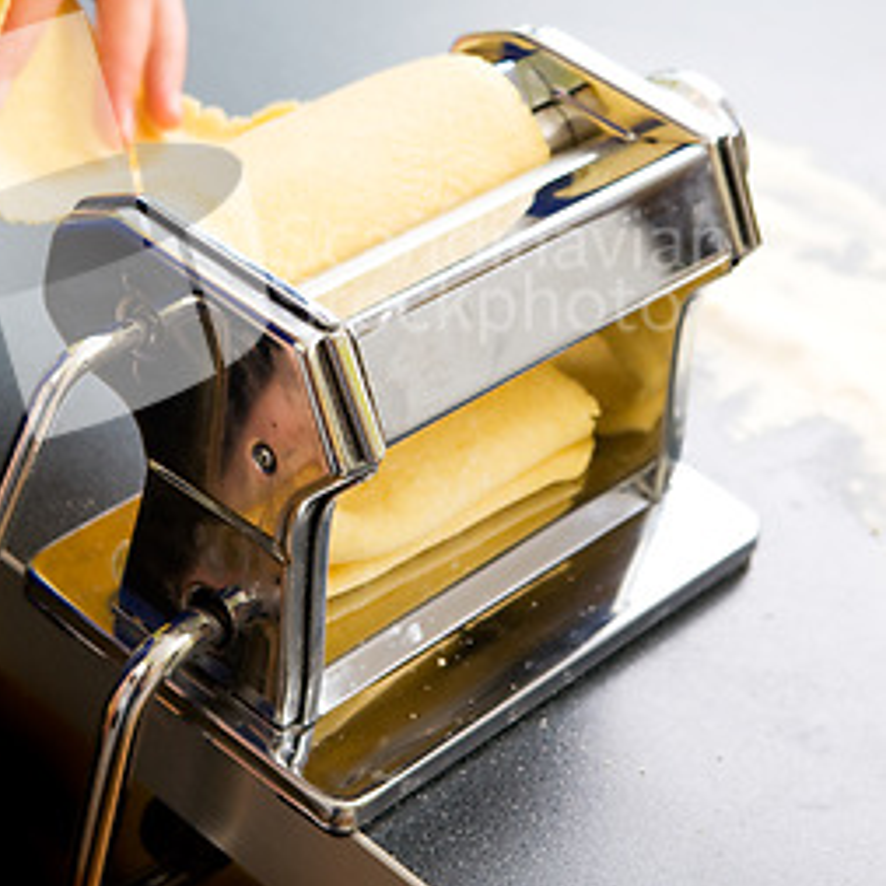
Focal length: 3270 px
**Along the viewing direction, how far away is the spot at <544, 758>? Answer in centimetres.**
93.8 centimetres

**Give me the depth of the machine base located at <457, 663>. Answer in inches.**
37.6 inches

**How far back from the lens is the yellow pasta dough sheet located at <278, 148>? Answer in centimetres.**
94.2 centimetres

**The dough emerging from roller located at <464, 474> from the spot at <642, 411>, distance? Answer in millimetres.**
75 millimetres

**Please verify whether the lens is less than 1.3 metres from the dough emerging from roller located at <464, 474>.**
yes

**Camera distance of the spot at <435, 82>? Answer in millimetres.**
967 millimetres

